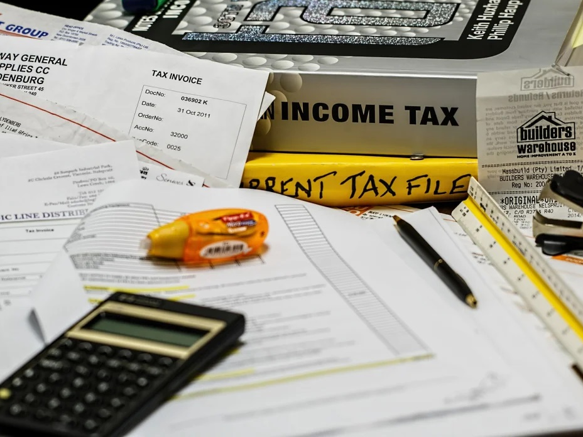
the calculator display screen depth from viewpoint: 0.685 metres
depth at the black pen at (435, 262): 0.753 metres
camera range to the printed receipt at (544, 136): 0.807 metres
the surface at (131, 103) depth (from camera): 0.851 metres
